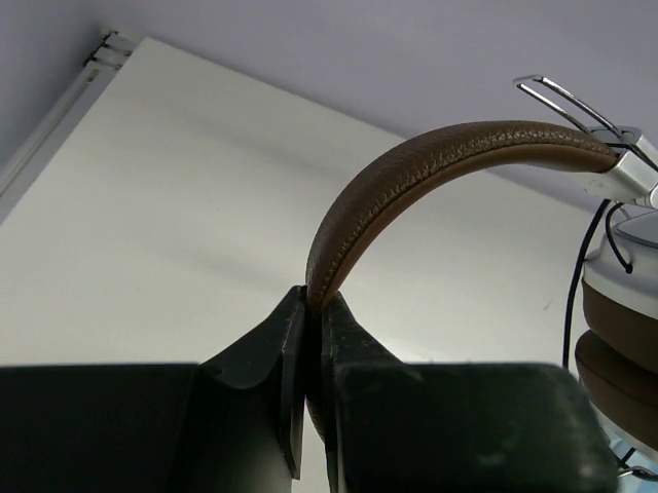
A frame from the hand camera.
Prompt: The headphones at (442,154) further away than the surface at (221,122)?
Response: nope

Prompt: At what distance from the camera does the surface at (467,27) appear? A rough figure will do.
Response: ~17 inches

Prompt: The surface at (453,304): more than 10 inches from the lens or not?
Response: yep

Prompt: How far is the surface at (429,45) from me, looking through this camera? A rough figure will do.
Response: ~18 inches

Prompt: Tell me the distance between the camera and the surface at (438,104). A rough figure will do.
Response: ~21 inches

Prompt: Does the surface at (107,433) lie beyond 0.5 inches of the camera?
Response: yep

Prompt: Depth of the surface at (435,432) from the viewer? A rough figure will do.
Response: ~1 inch

